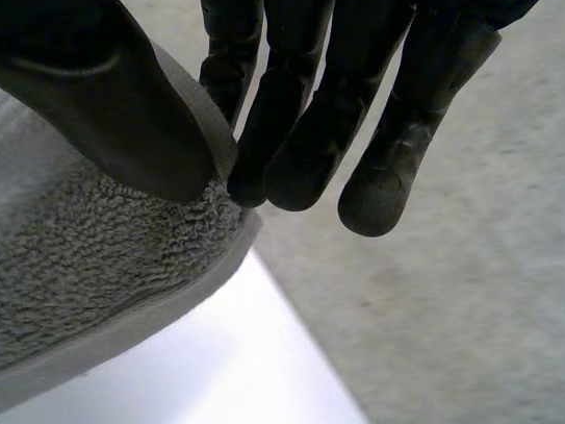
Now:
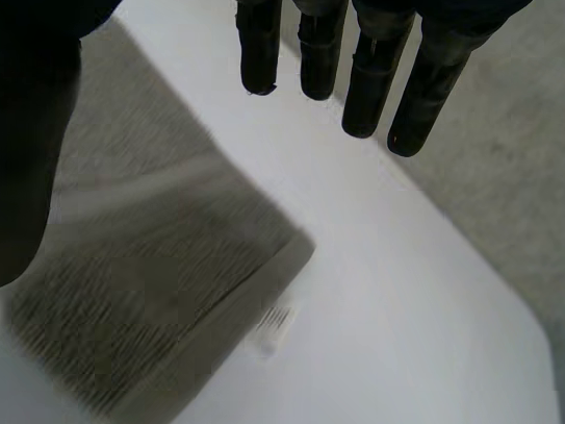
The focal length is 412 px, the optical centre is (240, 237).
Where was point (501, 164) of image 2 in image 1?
[368, 318]
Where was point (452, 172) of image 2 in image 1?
[330, 317]
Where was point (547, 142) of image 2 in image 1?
[402, 308]
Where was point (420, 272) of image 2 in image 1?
[274, 416]
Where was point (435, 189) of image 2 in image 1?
[317, 328]
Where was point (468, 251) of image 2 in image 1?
[338, 390]
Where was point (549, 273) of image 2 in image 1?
[404, 420]
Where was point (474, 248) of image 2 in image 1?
[346, 386]
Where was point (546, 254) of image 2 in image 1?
[401, 403]
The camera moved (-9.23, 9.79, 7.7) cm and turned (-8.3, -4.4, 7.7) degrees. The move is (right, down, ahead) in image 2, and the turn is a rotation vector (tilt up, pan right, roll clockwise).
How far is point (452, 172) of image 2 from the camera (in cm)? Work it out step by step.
Same point in image 1: (330, 317)
Lens distortion: small
Without the rotation = (330, 317) rotated by (8.3, 4.4, -7.7) degrees = (368, 243)
Parallax in x = 368 - 452 = -84 px
Pixels from centre = 368 - 240 = 128 px
Depth = (focal length * move right - pixels from centre * move ahead) / parallax = (412 * (-9.23) - 128 * 7.7) / (-84) = (-3802.76 - 985.6) / (-84) = -4788.36 / (-84) = 57.0 cm
